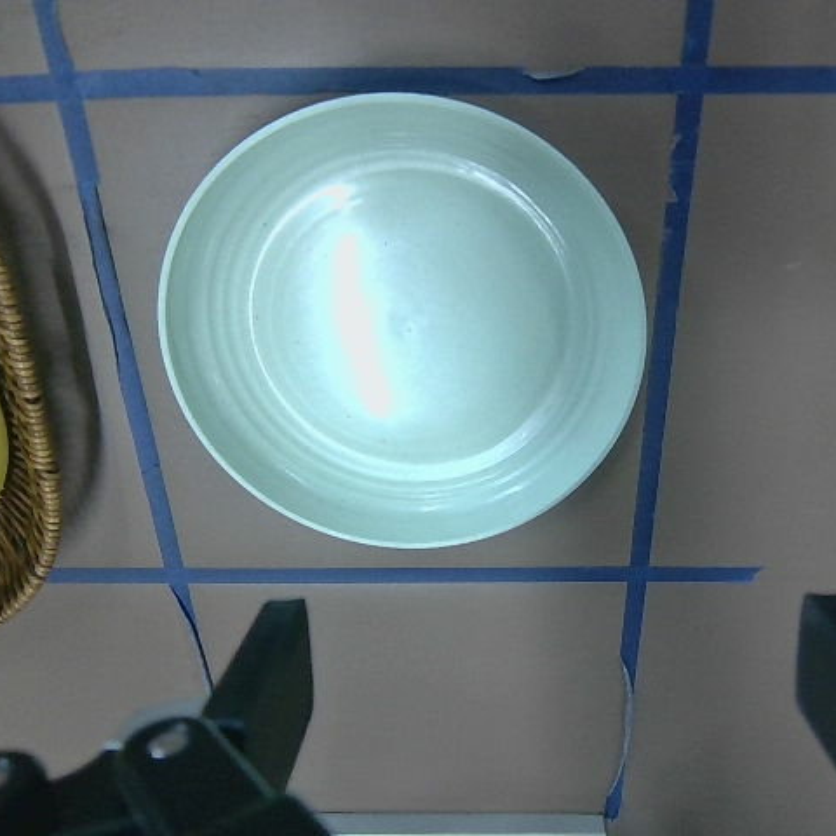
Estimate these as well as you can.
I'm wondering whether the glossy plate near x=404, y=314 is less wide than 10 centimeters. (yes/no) no
